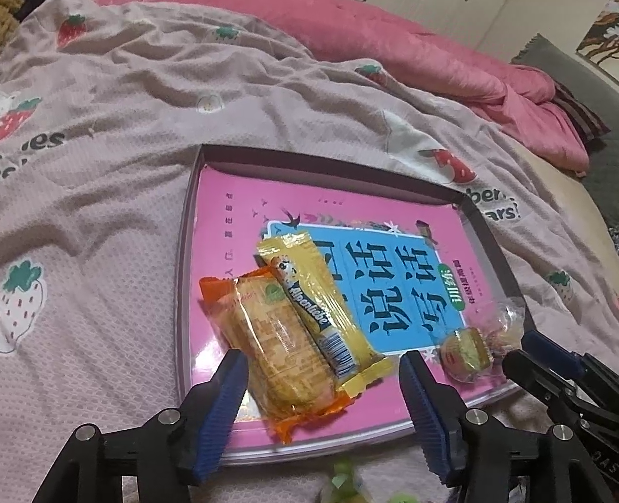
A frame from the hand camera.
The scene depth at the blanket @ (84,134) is 22 cm.
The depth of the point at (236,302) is 17 cm.
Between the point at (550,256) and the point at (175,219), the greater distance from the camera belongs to the point at (550,256).
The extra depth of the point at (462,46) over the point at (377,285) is 86 cm.
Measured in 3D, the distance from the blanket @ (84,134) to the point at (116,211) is 11 cm.
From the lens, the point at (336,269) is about 24 cm away.
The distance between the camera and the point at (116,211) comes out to 19 cm.
